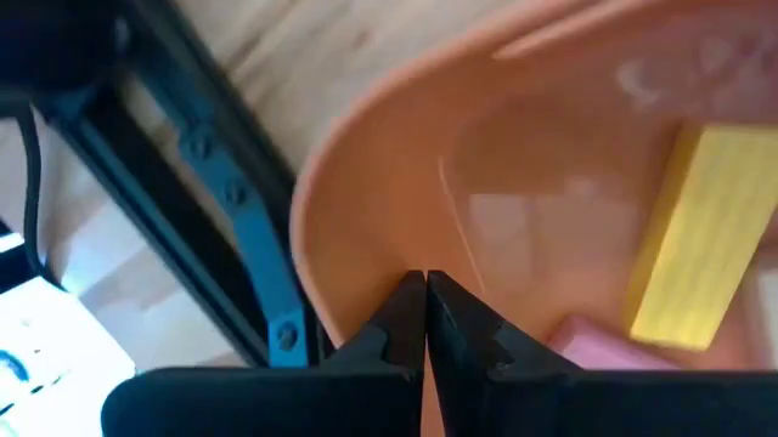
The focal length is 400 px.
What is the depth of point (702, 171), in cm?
11.6
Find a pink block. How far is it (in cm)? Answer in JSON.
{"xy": [596, 350], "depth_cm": 14.8}
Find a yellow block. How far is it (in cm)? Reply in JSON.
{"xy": [717, 200], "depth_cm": 11.8}
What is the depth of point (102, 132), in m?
0.169
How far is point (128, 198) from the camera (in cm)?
18.7
